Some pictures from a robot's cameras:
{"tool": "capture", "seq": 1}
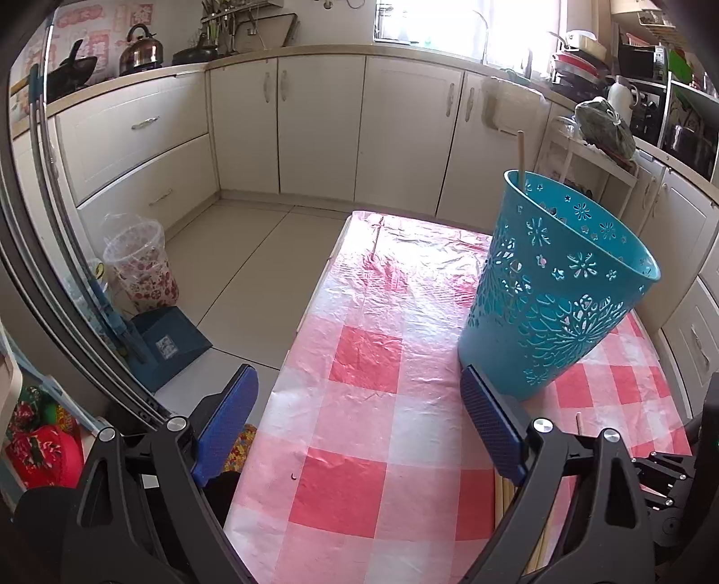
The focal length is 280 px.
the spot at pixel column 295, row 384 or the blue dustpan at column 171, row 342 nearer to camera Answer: the spot at pixel column 295, row 384
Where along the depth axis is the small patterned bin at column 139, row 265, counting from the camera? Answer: about 61.0 cm
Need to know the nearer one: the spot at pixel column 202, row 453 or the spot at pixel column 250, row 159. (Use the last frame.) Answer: the spot at pixel column 202, row 453
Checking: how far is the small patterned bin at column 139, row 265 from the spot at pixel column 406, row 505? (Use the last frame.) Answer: about 83.3 cm
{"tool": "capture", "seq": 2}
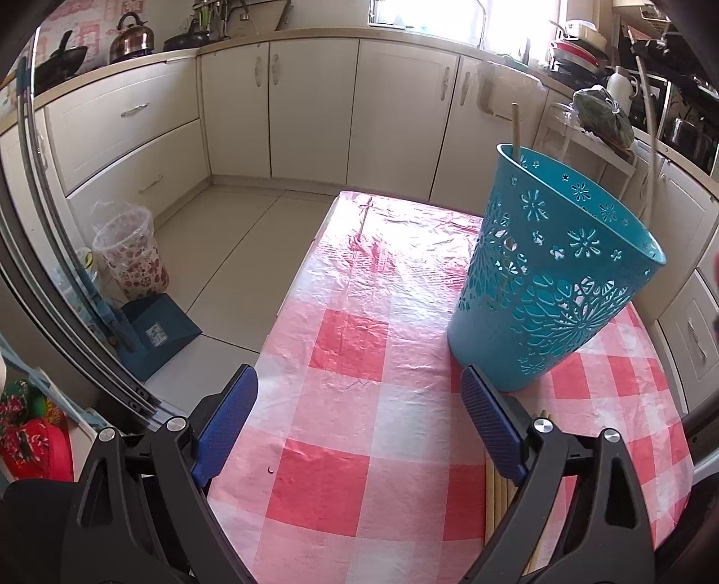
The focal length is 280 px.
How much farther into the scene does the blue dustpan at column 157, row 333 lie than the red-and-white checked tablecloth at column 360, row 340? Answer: about 43.1 cm
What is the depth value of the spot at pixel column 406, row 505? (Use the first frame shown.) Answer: about 14.0 cm
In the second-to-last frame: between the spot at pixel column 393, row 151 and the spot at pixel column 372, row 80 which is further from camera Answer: the spot at pixel column 393, row 151
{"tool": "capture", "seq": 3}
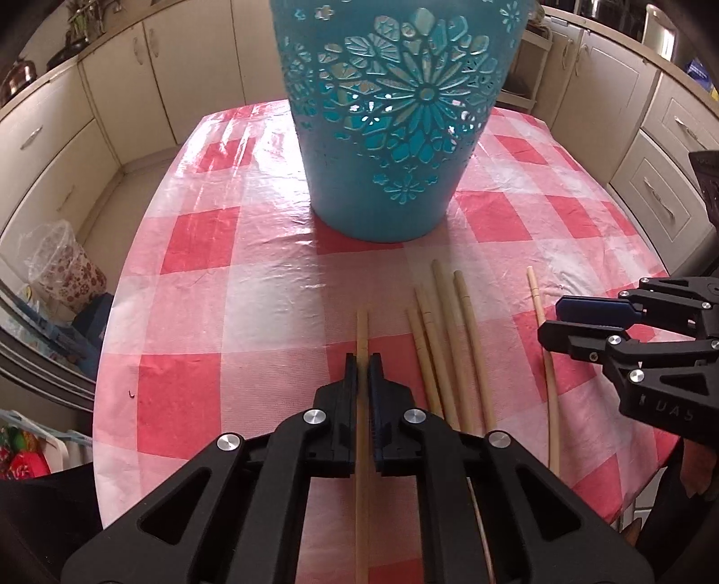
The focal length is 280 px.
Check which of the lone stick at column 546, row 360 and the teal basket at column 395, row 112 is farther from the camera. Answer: the lone stick
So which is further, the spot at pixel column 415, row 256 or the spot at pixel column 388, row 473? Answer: the spot at pixel column 415, row 256
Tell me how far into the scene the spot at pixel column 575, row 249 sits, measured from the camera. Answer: about 18.1 cm
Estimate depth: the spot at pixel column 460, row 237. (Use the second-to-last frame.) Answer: about 33.6 cm
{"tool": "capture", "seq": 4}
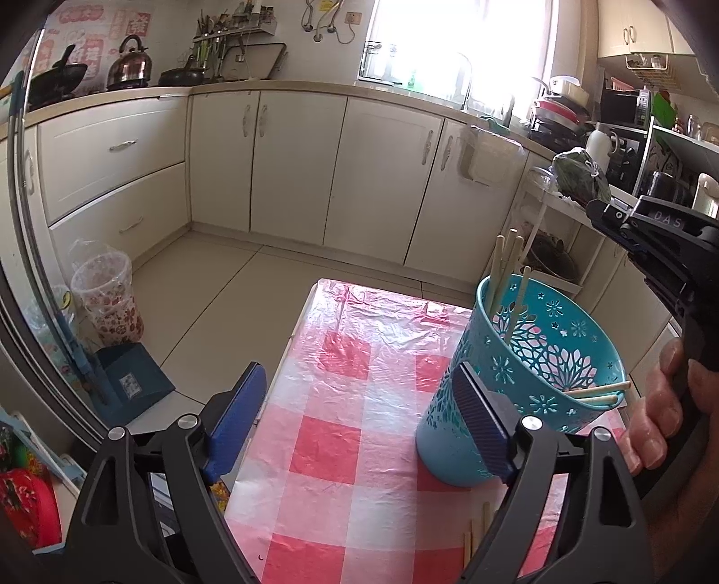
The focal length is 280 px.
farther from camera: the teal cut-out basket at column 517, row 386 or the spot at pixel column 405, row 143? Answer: the spot at pixel column 405, row 143
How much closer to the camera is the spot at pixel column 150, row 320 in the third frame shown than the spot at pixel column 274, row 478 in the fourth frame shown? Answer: 4.3 cm
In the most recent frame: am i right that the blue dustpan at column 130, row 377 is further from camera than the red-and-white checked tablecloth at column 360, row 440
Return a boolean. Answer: true
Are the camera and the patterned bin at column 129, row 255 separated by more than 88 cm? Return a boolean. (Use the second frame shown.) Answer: false
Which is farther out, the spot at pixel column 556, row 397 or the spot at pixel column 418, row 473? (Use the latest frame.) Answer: the spot at pixel column 418, row 473
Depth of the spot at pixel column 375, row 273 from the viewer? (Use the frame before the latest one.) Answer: about 16.1 cm
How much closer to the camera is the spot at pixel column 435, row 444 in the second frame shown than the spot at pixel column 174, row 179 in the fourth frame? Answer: 84.7 cm
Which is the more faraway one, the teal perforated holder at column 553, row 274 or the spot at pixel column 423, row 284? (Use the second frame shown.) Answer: the spot at pixel column 423, row 284
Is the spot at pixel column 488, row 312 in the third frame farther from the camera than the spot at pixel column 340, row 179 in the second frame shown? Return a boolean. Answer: false
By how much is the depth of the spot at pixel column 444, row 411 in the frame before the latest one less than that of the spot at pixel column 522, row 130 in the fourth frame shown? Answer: 109.4 cm
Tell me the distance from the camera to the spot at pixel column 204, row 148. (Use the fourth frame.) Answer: about 101.4 cm
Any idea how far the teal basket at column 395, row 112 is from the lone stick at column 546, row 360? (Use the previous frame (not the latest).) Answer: about 15.3 cm
